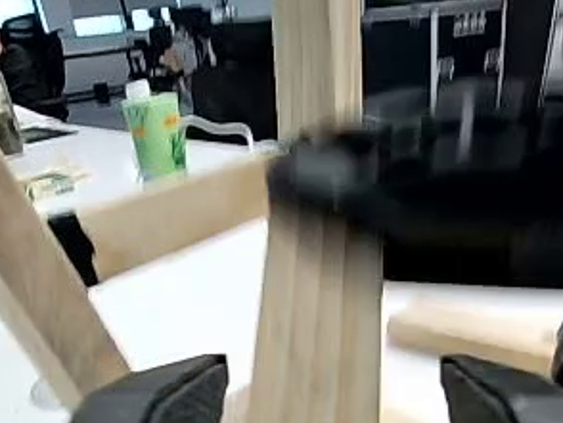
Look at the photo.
Which is closer to the camera if you compare the surface at x=6, y=240 and the surface at x=284, y=245?
surface at x=284, y=245
Find which of the surface at x=426, y=326 and the surface at x=77, y=242 lies farther from the camera.
surface at x=426, y=326
How far is the surface at x=525, y=381 from where the picture was taken in cm? Leave out the unit.
7.3
Find the distance between the surface at x=473, y=385 and the camera. Report lengths in cm. Leave out the unit.
7.9
Calculate the distance from the surface at x=45, y=268 to the surface at x=6, y=240. Report lengths in cm. Leave out the unit.
1.3
